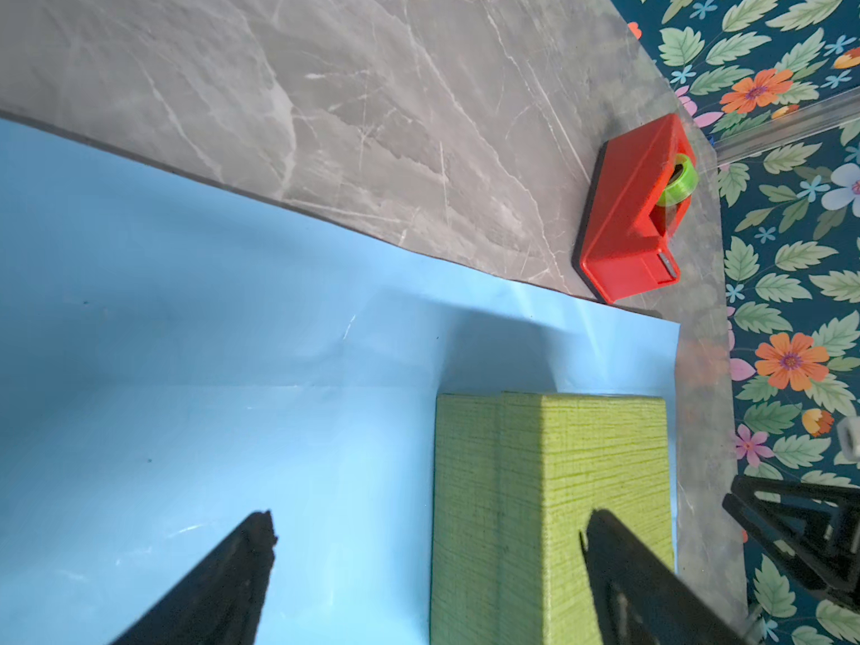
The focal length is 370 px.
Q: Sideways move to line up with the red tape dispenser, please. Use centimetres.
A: Right by 18.2 cm.
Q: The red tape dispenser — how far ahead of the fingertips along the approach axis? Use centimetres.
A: 26.9 cm.
